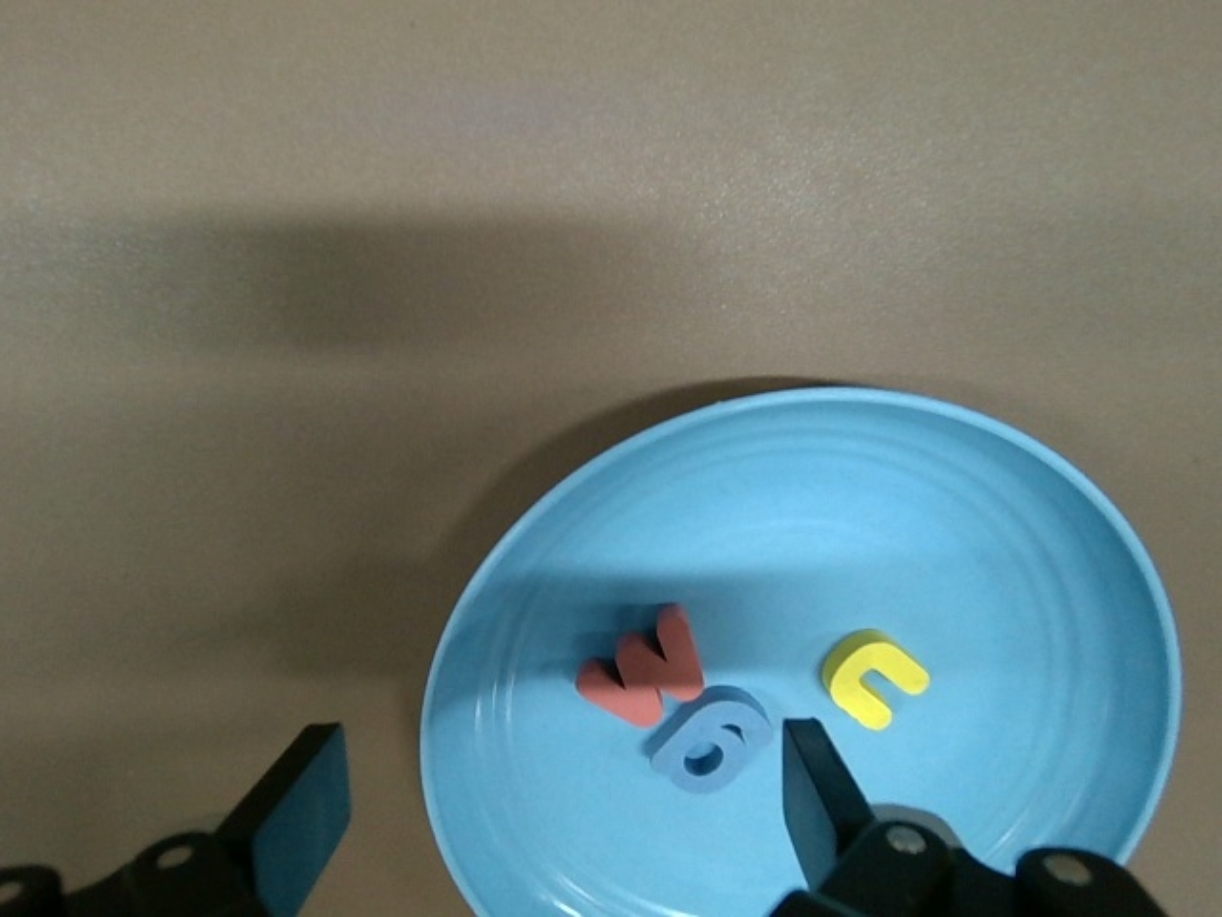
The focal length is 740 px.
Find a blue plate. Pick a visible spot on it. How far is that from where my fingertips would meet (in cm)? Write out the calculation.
Where the fingertips would meet: at (566, 730), depth ≈ 16.4 cm
Blue plate: at (1032, 575), depth ≈ 19.4 cm
Forward = object depth − fingertip depth = 19.4 − 16.4 = 3.0 cm
Right of the fingertips ≈ 12.1 cm
Down from the fingertips ≈ -3.0 cm
Total distance = √(forward² + right² + down²) = √(3.0² + 12.1² + (-3.0)²) = 12.8 cm
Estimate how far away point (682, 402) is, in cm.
18.9
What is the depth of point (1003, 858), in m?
0.213
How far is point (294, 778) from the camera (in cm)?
12.5
